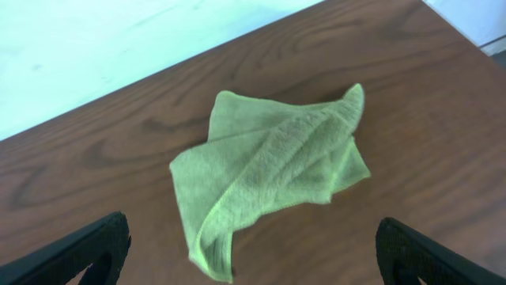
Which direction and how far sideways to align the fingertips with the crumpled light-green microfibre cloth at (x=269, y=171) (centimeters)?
right: 1.5 cm

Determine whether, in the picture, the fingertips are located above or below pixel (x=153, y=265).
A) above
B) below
A) above

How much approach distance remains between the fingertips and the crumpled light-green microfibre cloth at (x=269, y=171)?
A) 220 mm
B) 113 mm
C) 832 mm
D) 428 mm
B) 113 mm

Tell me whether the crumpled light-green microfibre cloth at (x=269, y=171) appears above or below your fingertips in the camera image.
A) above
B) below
A) above

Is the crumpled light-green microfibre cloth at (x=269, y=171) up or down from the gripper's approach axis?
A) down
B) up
A) down

